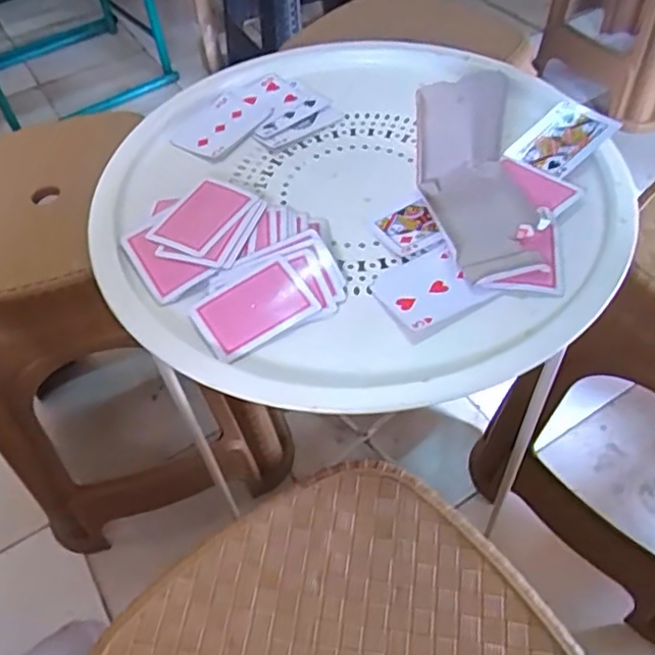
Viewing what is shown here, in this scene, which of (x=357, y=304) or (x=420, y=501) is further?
(x=357, y=304)

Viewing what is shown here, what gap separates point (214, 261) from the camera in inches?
19.76

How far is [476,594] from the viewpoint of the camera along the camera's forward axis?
394 mm

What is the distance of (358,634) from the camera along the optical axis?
1.266 ft

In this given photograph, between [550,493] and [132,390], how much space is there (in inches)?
25.74

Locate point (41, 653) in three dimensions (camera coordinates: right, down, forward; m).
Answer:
(-0.345, 0.393, 0.765)

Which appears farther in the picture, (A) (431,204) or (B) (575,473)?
(B) (575,473)

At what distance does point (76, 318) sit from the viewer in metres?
0.58

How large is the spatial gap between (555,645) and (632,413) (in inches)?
26.37

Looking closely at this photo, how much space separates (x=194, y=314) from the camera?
1.585ft

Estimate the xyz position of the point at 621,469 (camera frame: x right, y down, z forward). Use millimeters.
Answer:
(421, 203, 907)

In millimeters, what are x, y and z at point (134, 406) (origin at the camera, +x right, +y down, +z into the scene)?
(-314, 129, 1032)

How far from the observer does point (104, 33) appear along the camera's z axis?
1.80 meters

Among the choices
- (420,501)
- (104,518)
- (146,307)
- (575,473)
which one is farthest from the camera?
(575,473)

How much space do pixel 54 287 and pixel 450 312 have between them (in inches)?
13.93

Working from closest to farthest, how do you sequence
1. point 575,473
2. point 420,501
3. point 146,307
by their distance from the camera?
point 420,501 → point 146,307 → point 575,473

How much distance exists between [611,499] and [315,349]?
0.64 metres

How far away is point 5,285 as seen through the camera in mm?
566

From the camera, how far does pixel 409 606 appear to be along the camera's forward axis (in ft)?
1.29

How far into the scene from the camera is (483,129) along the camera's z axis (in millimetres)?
522

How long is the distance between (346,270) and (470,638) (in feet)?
0.89

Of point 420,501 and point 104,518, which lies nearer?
point 420,501

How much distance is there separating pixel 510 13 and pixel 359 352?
1.75 meters
